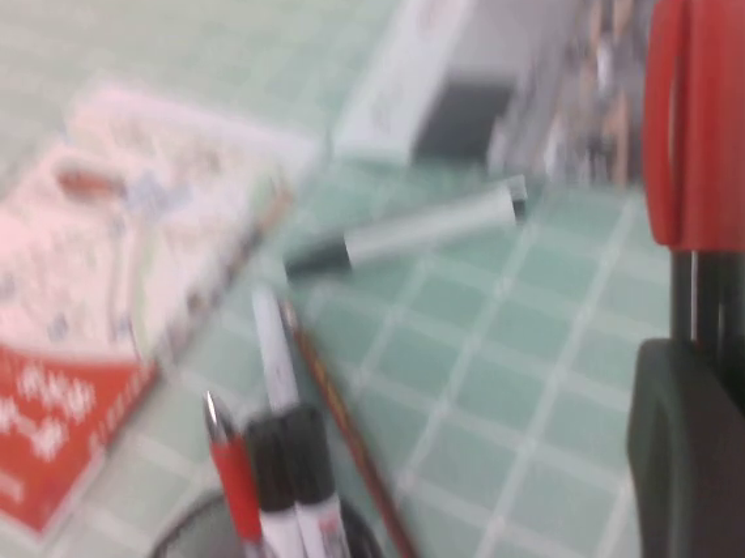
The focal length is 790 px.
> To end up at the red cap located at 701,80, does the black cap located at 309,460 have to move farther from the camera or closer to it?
Closer.
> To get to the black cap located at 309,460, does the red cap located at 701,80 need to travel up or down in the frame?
Down.
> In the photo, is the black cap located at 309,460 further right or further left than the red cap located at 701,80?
Left.
